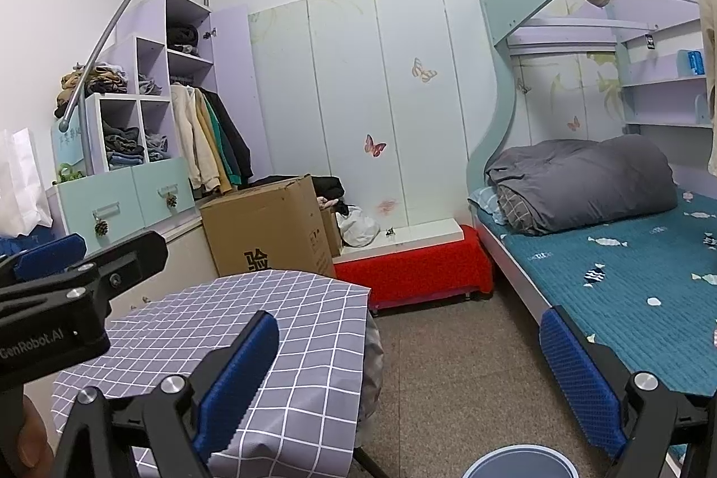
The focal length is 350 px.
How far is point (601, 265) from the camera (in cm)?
101.9
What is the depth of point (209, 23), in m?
1.636
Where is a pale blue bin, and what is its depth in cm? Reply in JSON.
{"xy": [540, 468], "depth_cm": 59.0}
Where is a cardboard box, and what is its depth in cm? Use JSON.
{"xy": [328, 215], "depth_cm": 174.1}
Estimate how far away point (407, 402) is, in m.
1.163
